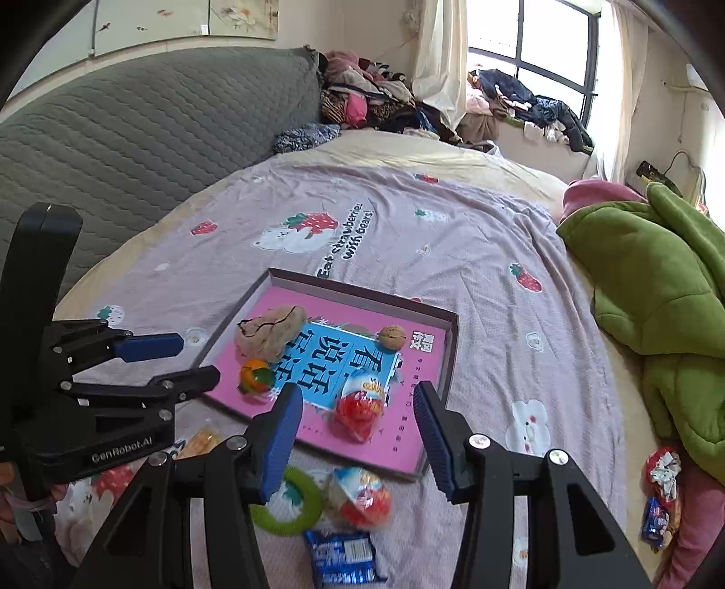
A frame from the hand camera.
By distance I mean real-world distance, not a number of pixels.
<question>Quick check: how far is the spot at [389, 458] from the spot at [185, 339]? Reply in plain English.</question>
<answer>My estimate is 13 in.</answer>
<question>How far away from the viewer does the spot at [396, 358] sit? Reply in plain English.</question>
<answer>It's about 14 in away.</answer>
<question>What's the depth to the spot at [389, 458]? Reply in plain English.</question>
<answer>That's 10 in.</answer>
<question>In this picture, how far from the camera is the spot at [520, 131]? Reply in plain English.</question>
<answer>Depth: 70 in.</answer>
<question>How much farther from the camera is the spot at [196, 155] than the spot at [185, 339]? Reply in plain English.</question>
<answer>Looks like 15 in.</answer>
